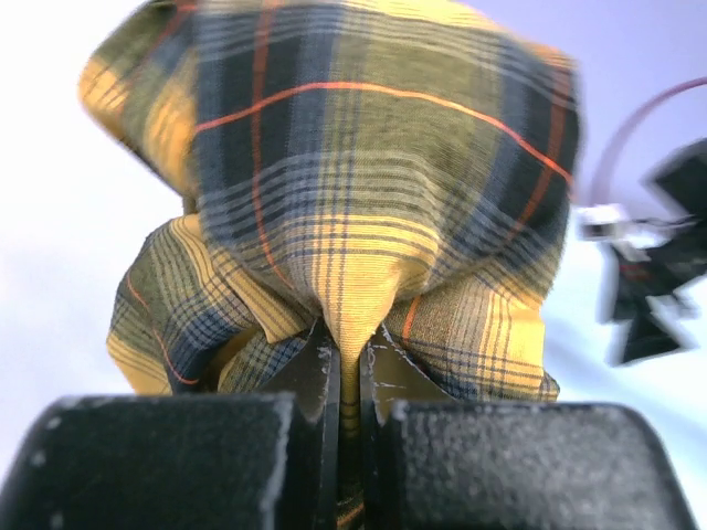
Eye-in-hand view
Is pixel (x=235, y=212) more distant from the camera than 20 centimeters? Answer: No
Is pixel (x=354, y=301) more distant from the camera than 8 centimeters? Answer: Yes
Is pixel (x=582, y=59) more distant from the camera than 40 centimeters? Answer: Yes
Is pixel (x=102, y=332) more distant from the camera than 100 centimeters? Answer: No
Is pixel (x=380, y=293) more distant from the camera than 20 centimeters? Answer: No
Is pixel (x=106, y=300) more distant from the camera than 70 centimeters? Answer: No
